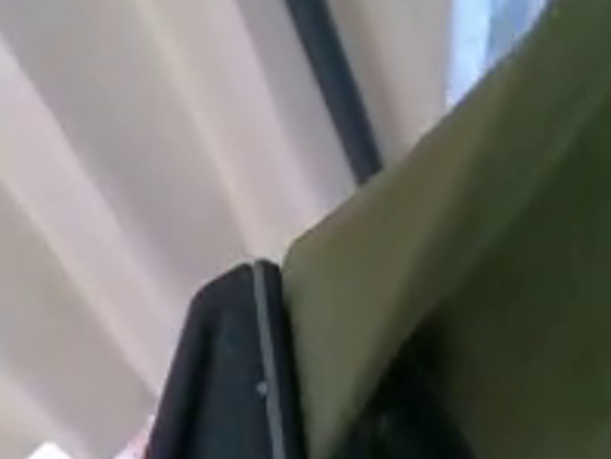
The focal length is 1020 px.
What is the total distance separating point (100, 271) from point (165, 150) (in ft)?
0.64

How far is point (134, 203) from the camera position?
1.02 metres

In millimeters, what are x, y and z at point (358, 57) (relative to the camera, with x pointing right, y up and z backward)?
(50, 162, -997)

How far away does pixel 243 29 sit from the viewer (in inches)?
34.39

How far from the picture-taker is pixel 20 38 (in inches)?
33.78

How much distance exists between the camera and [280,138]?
3.179ft

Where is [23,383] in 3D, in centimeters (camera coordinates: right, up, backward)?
(-34.2, -18.5, -120.4)

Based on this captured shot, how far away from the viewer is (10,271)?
1.12m

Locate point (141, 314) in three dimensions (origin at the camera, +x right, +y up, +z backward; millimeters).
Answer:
(-189, -98, -1169)

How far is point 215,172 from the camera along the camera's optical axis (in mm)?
1068

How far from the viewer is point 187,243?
109.4 centimetres

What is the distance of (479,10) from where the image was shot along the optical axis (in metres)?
0.84

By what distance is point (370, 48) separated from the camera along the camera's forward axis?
3.223ft
